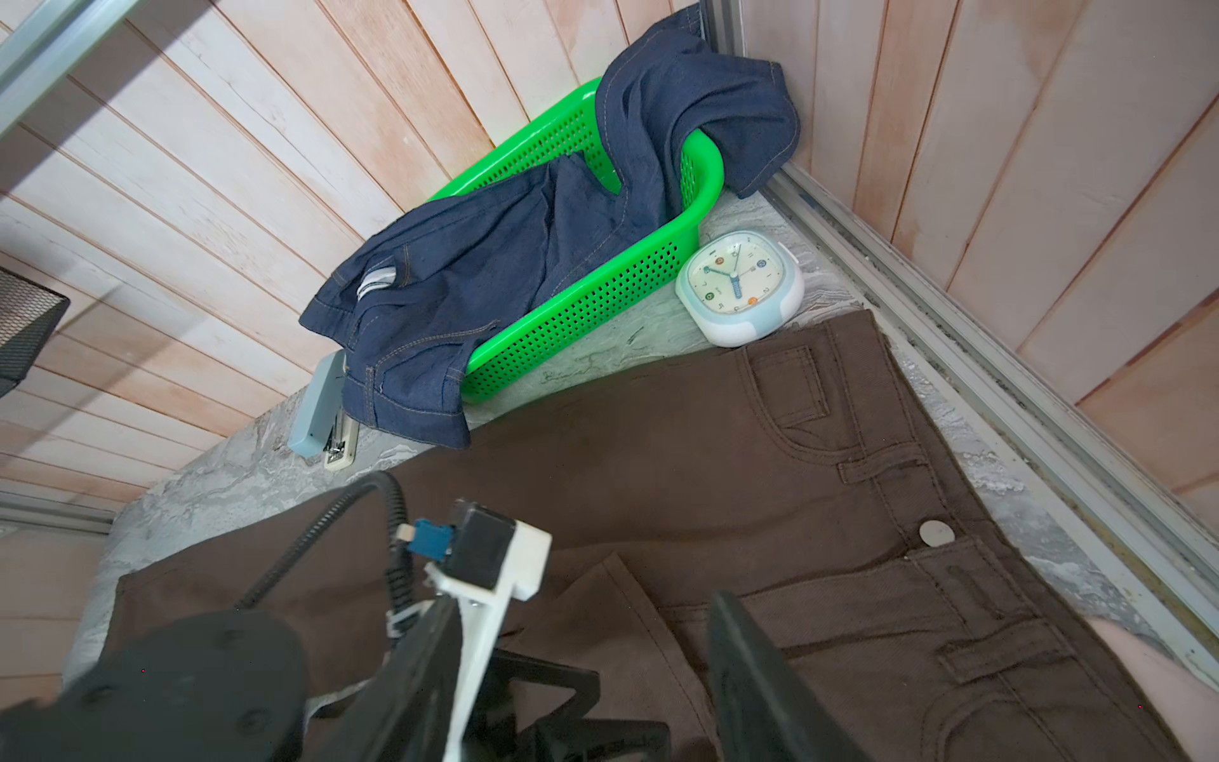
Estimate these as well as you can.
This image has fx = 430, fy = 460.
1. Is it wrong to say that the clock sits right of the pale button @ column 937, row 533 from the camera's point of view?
Yes
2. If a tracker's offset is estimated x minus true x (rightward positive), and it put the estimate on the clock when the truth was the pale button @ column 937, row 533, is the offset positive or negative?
Negative
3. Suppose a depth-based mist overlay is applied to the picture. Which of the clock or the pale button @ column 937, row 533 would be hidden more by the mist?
The clock
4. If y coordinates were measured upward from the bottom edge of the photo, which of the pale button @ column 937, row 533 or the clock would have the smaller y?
The pale button
